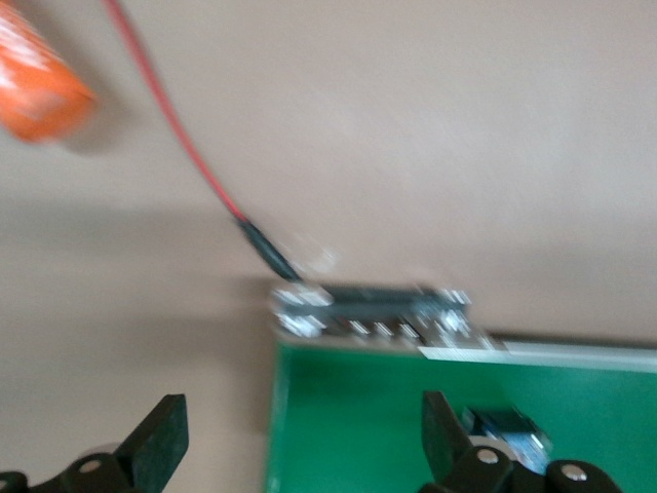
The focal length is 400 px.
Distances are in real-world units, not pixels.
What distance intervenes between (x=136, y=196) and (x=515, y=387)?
0.259 meters

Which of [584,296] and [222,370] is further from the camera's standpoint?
[584,296]

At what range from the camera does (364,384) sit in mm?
219

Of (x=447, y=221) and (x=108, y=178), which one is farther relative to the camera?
(x=447, y=221)

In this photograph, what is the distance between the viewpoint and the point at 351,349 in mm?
214

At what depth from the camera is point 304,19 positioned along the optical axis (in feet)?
0.803

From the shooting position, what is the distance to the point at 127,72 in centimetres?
23.6

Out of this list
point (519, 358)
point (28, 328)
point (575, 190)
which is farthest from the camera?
point (575, 190)

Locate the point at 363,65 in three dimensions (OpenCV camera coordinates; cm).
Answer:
(2.1, -12.0, 25.5)

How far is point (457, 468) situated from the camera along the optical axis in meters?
0.100

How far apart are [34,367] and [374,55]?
0.300m

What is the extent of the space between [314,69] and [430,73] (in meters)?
0.077

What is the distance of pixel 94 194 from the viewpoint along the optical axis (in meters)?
0.245

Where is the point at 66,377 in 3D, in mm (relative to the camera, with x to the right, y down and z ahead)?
(-177, 84, 262)

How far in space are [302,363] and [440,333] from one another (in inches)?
3.52

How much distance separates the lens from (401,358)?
21.9cm

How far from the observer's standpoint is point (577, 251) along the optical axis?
303 mm
